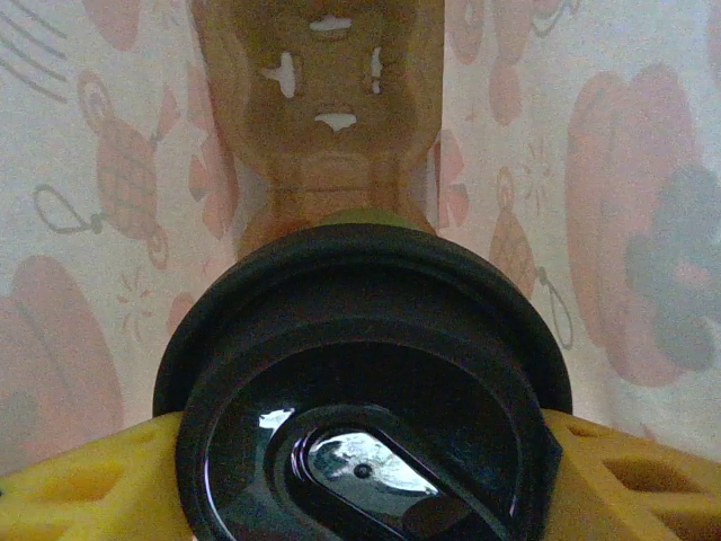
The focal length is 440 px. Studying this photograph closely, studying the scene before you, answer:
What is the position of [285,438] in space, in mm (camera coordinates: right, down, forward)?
(-12, 29, 77)

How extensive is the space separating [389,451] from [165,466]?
0.128 ft

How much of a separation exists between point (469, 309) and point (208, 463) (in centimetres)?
5.3

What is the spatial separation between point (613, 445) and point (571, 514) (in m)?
0.013

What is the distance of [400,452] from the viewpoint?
7.8 centimetres

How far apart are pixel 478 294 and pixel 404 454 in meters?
0.032

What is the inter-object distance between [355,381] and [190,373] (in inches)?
1.40

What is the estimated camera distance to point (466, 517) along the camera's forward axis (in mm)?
83

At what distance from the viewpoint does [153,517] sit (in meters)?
0.072

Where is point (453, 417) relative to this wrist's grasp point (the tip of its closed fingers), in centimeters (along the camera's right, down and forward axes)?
(1.6, -1.0, -1.5)

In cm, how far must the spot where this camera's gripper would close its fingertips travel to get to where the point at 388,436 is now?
1.8

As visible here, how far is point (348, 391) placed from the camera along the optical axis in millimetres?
76

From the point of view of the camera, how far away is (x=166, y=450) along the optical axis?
0.250 ft

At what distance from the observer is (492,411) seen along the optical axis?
7.6cm

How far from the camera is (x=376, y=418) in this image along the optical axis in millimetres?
76

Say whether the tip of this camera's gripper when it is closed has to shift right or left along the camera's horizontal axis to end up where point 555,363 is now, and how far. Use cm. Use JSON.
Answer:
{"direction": "right", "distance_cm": 3.9}

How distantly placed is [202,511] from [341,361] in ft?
0.128

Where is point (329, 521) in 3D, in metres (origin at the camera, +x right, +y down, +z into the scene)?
(-0.005, 0.047, 0.082)

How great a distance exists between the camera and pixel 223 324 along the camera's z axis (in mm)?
84

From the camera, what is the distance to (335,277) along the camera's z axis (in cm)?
8.0

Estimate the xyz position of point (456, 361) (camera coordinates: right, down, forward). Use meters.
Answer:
(0.016, 0.014, 0.071)

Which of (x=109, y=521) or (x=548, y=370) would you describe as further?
(x=548, y=370)
